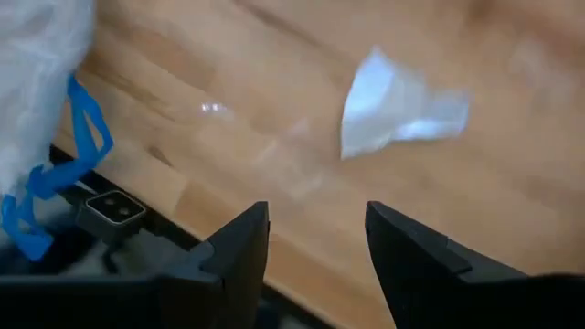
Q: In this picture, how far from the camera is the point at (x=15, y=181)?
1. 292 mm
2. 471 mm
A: 1.
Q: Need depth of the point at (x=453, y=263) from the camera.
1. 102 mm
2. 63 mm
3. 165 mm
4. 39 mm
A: 2.
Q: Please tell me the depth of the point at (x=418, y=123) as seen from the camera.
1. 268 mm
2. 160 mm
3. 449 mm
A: 1.
